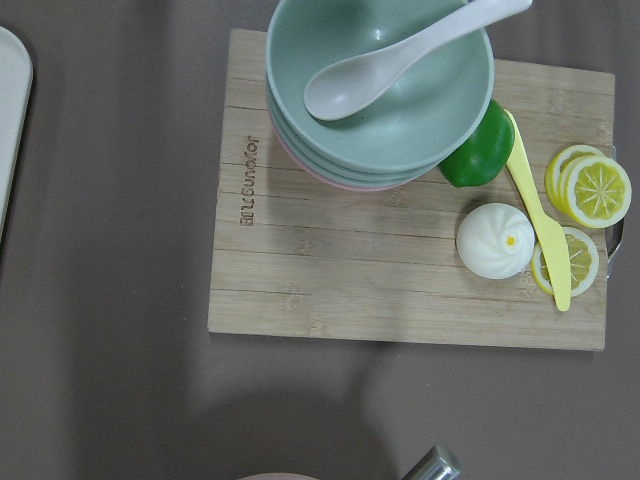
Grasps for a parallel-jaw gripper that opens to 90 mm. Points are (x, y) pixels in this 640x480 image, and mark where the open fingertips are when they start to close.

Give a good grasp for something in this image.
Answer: [[486, 192], [491, 290]]

